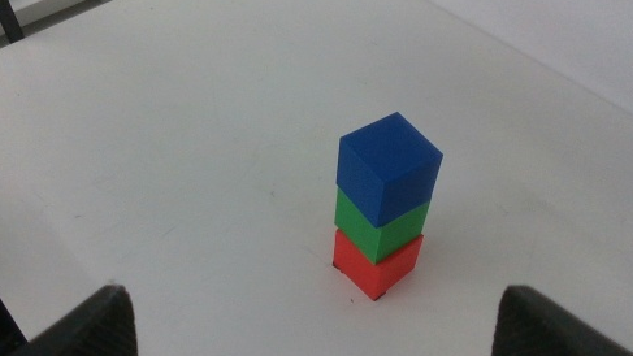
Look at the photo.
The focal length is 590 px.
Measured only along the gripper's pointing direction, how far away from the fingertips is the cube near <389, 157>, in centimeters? 26.2
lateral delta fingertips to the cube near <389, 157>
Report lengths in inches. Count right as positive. 2.5
